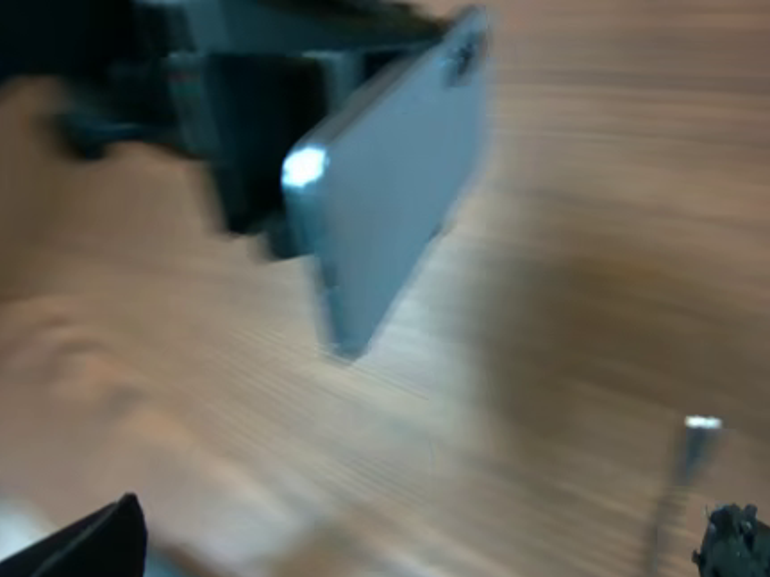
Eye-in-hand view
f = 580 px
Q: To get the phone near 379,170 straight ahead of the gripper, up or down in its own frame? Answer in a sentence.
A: The gripper should go up.
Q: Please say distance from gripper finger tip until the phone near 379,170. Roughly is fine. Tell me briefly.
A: Roughly 107 millimetres.
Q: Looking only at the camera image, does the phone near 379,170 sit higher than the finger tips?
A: Yes.
